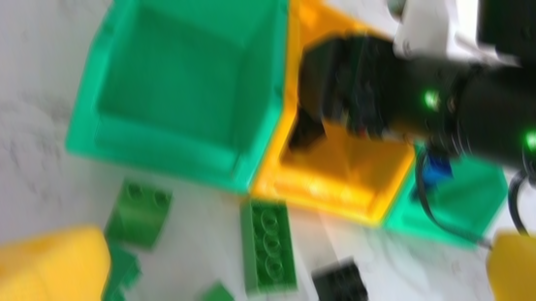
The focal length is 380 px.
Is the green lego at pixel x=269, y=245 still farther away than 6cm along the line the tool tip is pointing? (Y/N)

Y

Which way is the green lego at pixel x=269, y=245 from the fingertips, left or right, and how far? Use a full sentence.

Relative to the jaws, the side-to-side position of the green lego at pixel x=269, y=245 is 2.2cm left.

